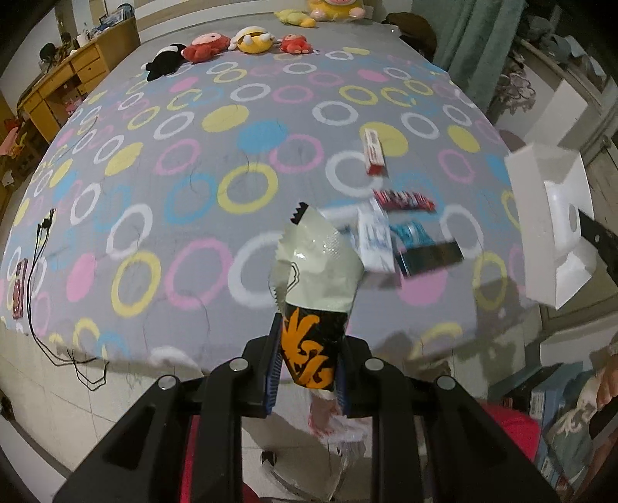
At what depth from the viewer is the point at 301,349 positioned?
8.8 centimetres

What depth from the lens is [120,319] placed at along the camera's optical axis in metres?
0.28

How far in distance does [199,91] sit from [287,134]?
36.9 centimetres

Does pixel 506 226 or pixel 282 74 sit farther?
pixel 282 74

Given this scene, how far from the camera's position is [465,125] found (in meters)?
0.50

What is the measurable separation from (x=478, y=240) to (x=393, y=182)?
0.649ft

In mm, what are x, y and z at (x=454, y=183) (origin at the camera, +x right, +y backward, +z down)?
(305, -406, -158)

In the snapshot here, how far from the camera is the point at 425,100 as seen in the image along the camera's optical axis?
530mm

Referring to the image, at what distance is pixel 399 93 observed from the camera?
531mm

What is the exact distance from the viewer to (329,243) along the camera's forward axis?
0.08m

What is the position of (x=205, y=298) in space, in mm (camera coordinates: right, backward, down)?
(-139, -300, 52)

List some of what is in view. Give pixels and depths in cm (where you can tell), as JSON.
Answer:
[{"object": "red wrapper", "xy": [404, 201], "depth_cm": 35.0}, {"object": "black cable", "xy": [29, 284]}, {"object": "crumpled snack wrapper", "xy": [317, 279], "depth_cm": 8.4}, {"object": "white packet", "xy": [373, 236], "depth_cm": 27.4}, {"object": "blue-and-black packet", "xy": [409, 234], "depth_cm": 32.5}, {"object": "red-and-white carton", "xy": [375, 153], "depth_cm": 37.8}]

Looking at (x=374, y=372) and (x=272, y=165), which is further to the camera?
(x=272, y=165)

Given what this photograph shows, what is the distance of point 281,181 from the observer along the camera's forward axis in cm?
38.1

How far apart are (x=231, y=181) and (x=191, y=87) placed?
0.48m

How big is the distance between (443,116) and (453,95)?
22.7cm

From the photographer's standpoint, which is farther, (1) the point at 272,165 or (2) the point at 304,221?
(1) the point at 272,165

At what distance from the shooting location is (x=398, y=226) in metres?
0.34
